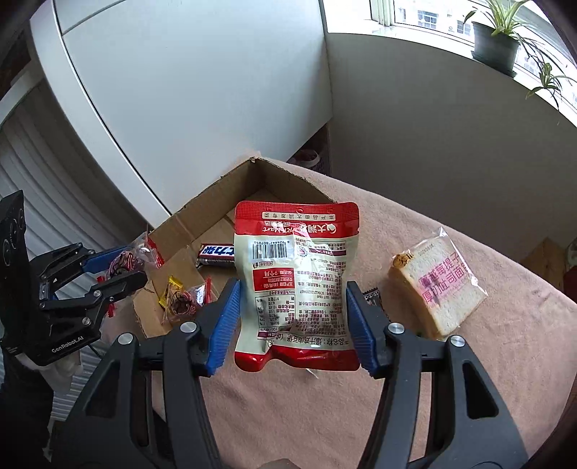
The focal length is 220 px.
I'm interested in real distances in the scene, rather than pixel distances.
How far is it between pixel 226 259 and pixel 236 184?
0.12 metres

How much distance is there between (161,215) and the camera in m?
0.34

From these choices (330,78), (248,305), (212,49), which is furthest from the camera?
(330,78)

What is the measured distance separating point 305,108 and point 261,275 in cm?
59.0

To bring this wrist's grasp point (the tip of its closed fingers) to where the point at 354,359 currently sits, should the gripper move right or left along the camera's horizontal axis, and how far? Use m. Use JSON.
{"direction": "right", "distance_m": 0.033}

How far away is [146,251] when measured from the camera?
16.1cm

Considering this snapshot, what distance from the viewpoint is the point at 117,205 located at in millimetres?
364

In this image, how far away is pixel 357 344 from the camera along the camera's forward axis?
0.09m

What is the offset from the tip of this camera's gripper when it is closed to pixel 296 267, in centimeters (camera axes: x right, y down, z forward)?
(0.2, -1.6, -1.7)

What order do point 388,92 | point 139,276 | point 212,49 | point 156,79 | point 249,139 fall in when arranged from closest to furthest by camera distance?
point 139,276
point 156,79
point 212,49
point 249,139
point 388,92

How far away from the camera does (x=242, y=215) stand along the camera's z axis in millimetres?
123

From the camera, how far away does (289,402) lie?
179 millimetres

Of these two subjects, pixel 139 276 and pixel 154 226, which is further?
pixel 154 226

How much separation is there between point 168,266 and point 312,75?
0.60m

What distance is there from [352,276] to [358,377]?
0.392ft

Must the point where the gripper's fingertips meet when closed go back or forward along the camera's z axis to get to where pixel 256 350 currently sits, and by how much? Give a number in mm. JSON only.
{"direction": "back", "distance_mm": 32}

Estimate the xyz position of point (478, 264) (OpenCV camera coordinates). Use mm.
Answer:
(260, 51, 219)

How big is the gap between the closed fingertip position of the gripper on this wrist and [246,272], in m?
0.03

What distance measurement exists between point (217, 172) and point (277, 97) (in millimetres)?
235

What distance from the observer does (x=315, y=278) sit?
11.1cm

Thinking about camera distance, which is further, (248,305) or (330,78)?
(330,78)

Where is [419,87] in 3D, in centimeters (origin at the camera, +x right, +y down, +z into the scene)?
(36.1, -38.9, 44.6)

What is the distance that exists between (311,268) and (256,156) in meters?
0.38

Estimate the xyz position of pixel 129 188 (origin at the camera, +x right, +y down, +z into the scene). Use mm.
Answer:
(-241, -60, 269)

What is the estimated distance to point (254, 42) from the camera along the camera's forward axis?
1.082 ft

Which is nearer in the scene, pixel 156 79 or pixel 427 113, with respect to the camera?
pixel 156 79

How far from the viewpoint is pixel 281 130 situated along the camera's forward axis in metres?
0.53
